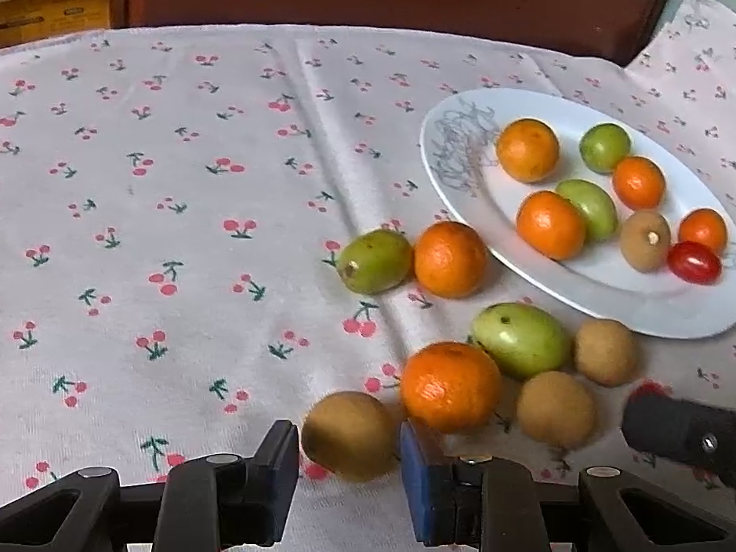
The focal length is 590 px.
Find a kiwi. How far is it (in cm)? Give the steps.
Pixel: (352, 435)
Opposite edges: (347, 480), (353, 392)
Apparent size = √((353 - 347)² + (480 - 392)²) = 88 px
Physical size ≈ 2.7 cm
Depth = focal length × physical size / apparent size = 590 × 2.7 / 88 = 18.1 cm
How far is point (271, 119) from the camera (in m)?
0.307
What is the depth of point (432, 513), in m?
0.102
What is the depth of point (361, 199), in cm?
27.3
